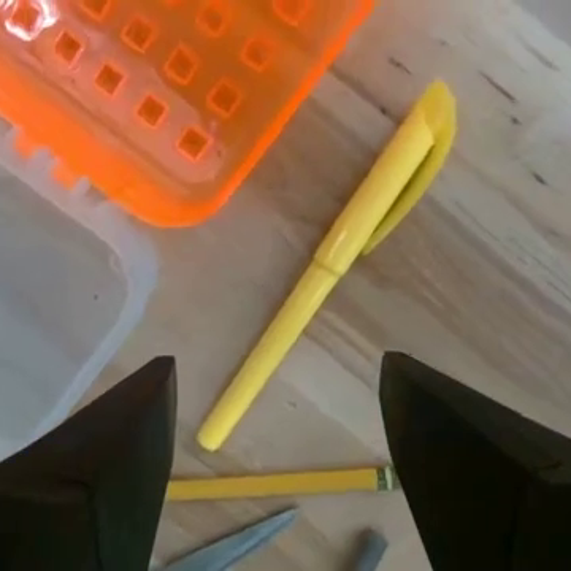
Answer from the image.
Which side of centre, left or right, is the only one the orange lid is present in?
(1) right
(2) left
2
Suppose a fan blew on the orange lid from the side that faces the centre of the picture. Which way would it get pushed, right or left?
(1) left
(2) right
1
